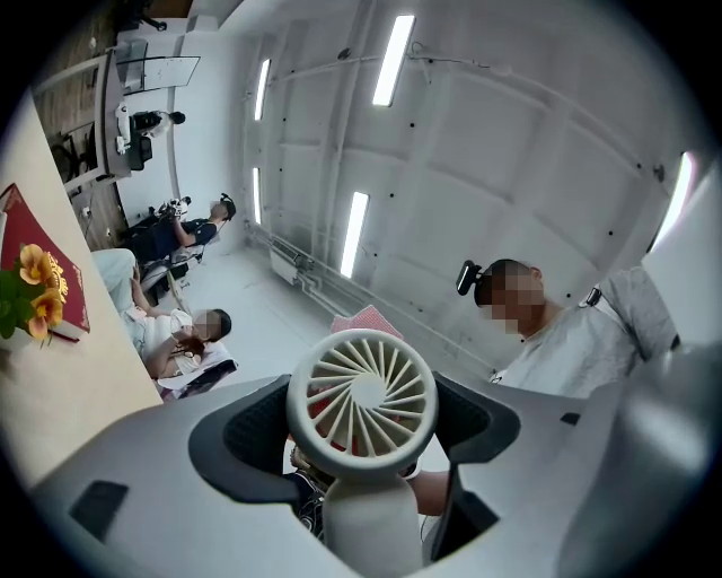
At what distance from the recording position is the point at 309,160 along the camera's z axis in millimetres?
2710

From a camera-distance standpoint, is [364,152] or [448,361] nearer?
[364,152]

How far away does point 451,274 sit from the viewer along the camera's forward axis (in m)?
2.591

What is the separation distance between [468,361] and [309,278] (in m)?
3.580

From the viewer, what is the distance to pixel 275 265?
3.876 m

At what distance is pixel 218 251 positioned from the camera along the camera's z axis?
399.7cm

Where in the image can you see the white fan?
(361, 390)

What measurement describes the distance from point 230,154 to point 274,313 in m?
4.001

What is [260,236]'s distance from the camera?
165.88 inches

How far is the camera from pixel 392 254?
298.4 cm

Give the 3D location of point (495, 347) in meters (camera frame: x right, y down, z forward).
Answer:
(2.548, 1.034, 2.643)

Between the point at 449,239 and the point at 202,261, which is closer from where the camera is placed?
the point at 449,239

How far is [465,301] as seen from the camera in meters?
2.651

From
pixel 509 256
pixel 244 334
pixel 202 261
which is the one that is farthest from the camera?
pixel 202 261

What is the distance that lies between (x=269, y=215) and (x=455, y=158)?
4.067 meters

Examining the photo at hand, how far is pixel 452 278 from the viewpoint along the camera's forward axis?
2604mm

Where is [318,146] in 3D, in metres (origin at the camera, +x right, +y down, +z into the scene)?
(-0.737, -2.594, 2.442)

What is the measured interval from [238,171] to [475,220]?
526.1 centimetres
